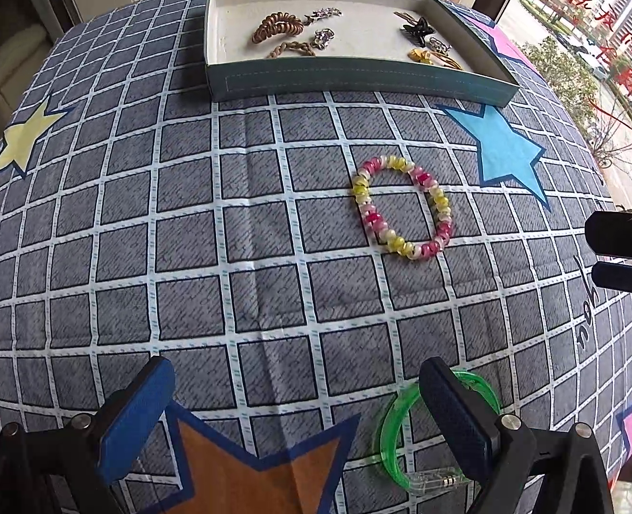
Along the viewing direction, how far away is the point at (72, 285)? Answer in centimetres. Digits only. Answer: 13.8
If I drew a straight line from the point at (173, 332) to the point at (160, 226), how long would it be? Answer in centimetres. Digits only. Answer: 6.4
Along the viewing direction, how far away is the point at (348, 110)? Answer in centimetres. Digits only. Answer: 20.1
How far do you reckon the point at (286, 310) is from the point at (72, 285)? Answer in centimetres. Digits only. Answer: 13.7
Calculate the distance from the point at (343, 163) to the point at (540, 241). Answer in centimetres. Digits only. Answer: 17.0
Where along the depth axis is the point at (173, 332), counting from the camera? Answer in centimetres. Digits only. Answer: 14.0
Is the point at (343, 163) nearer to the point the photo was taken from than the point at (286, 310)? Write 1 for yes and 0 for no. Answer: 0
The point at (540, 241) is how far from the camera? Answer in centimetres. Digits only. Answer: 18.9
